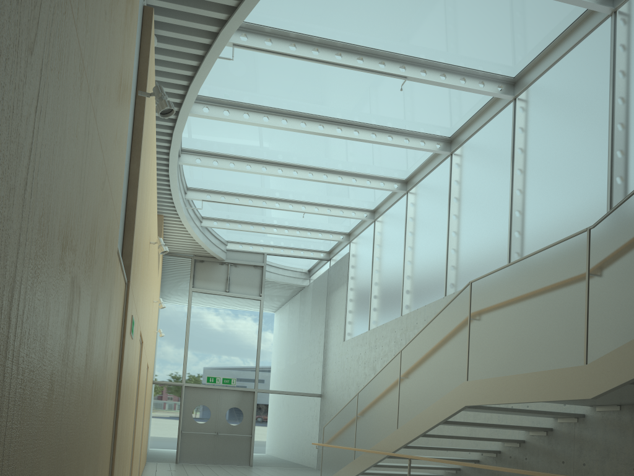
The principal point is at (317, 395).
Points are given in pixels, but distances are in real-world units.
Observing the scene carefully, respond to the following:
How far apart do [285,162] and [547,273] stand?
705cm

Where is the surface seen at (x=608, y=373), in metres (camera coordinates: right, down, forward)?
(1.96, -0.15, 3.53)

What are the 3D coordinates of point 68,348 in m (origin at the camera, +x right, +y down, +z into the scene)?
(-0.75, -0.14, 1.59)

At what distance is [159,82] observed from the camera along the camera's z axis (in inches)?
265

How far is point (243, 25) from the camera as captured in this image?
20.6ft

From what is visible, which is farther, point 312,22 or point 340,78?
point 340,78

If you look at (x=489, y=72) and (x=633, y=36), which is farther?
(x=489, y=72)

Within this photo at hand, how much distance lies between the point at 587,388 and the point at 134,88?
3819 millimetres

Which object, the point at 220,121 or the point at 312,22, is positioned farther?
the point at 220,121

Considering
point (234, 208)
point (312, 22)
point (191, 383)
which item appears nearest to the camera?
point (312, 22)

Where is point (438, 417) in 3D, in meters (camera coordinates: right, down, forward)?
(1.31, 0.23, 5.65)

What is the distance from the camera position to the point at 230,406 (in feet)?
47.9

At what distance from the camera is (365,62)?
22.3 ft

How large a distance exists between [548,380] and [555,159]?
3.93 meters

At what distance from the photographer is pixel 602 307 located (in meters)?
3.65

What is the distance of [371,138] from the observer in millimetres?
8661

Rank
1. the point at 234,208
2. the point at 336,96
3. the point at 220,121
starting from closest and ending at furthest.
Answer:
the point at 336,96 < the point at 220,121 < the point at 234,208

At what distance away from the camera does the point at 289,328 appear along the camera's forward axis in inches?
597

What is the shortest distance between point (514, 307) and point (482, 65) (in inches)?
176

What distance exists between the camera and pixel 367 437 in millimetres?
7590

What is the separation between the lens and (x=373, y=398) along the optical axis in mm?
7500

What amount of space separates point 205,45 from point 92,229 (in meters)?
5.43

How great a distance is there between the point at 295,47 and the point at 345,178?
3863 millimetres
